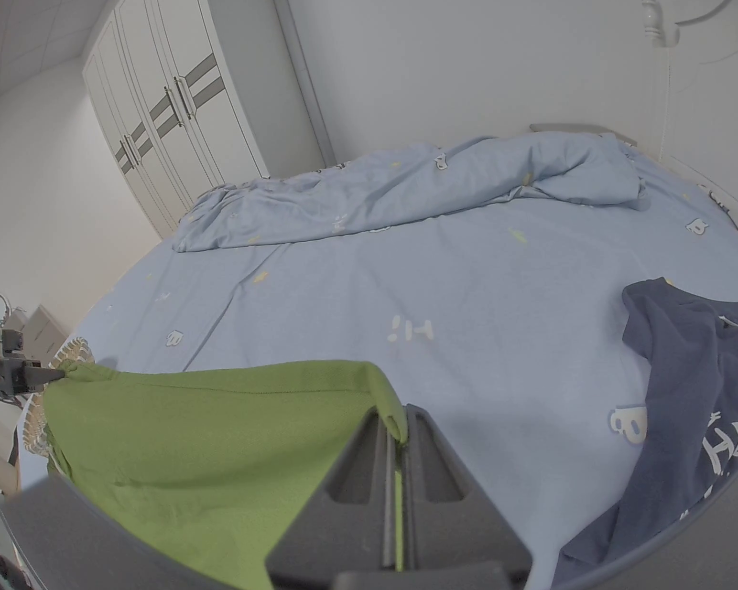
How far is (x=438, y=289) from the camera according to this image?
288 mm

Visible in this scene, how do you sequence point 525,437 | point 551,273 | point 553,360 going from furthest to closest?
1. point 551,273
2. point 553,360
3. point 525,437

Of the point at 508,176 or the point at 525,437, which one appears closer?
the point at 525,437

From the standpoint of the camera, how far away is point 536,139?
15.20 inches

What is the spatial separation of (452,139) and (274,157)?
915mm

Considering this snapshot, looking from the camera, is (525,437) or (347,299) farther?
(347,299)

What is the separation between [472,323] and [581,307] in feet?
0.403

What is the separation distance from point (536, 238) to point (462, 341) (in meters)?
0.213

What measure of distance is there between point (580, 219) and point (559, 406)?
32.8 cm

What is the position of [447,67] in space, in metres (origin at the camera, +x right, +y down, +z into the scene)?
(0.351, -1.089, 0.868)

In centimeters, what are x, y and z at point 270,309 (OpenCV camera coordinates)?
(-14.3, 2.1, 35.0)

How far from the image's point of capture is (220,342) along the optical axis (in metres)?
0.328

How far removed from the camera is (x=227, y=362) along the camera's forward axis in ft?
0.964

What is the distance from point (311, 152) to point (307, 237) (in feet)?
3.660

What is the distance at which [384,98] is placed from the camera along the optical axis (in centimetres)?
107.6

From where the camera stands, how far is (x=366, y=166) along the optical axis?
1.919ft

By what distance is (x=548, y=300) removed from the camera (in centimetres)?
22.7

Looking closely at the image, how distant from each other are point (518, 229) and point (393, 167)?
1.009 feet

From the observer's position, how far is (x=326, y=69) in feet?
3.403

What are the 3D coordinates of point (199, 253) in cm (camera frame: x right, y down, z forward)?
(-49.9, -11.5, 64.7)

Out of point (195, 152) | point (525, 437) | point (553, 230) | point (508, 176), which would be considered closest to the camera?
point (525, 437)

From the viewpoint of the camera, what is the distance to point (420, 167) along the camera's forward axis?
453mm

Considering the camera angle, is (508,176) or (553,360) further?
(508,176)
